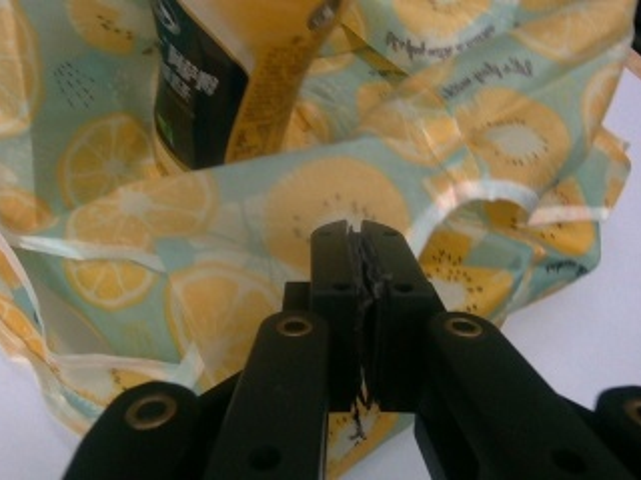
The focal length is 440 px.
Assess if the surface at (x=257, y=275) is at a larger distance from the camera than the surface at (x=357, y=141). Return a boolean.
False
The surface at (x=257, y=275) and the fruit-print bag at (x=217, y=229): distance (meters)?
0.023 metres
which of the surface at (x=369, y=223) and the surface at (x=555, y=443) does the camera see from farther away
The surface at (x=369, y=223)
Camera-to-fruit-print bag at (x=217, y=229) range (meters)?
0.134 metres
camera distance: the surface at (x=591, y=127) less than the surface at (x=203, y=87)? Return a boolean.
False
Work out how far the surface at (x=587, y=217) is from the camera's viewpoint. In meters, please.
0.196 metres
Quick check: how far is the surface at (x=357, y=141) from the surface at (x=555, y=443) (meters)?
0.110 metres
